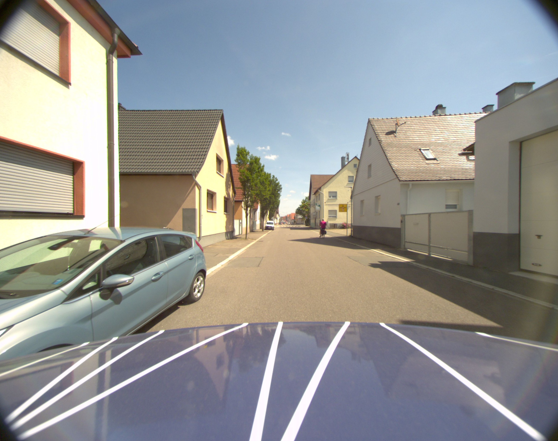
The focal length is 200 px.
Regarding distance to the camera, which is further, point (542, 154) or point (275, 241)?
point (275, 241)

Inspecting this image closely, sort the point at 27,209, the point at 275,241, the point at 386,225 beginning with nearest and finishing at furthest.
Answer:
the point at 27,209
the point at 386,225
the point at 275,241

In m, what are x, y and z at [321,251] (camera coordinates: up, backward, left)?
(-1.77, -11.14, -2.39)

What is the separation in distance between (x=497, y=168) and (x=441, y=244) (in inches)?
133

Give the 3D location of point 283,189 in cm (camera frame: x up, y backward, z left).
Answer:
(460, -2972, -68)

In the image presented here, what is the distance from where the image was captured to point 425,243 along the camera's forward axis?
8.98 metres

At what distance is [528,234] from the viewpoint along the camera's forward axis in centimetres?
527

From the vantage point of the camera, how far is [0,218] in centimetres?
337

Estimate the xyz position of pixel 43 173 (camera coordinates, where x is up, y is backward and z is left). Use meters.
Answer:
(0.92, -3.94, 4.62)

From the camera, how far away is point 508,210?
215 inches

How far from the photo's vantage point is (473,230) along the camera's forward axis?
653 centimetres

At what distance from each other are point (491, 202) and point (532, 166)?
1185 mm

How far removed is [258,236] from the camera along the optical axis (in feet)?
71.9

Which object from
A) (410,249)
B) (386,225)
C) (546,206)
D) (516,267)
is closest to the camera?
(546,206)

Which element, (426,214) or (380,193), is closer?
(426,214)

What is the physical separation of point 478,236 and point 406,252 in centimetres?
430

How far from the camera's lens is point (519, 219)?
5.45m

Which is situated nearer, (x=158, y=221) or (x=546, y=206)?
(x=546, y=206)

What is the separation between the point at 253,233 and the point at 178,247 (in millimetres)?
22063

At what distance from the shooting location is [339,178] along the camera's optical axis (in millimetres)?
37583

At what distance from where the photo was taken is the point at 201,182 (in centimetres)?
1118

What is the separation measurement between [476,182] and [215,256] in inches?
411

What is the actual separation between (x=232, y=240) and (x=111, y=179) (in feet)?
40.4
